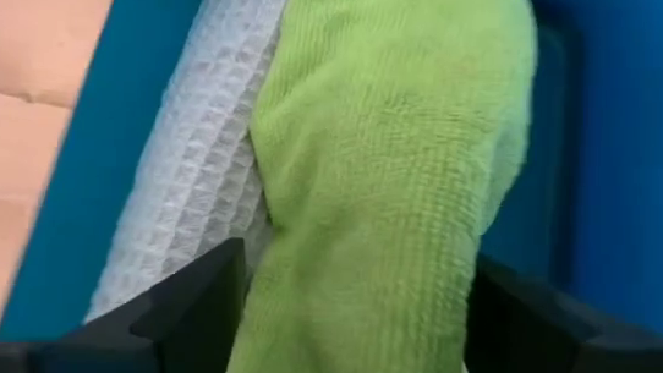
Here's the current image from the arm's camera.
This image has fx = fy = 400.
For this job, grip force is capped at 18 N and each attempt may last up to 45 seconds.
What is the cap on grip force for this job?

18 N

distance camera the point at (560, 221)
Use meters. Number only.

0.170

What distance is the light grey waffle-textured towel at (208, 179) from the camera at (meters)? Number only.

0.109

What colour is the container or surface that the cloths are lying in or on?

Blue

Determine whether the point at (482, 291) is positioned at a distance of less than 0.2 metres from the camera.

Yes

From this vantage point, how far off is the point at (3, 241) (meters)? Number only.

0.162

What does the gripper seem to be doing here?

Picking up or placing a cloth

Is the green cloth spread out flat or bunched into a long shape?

Bunched into a long shape

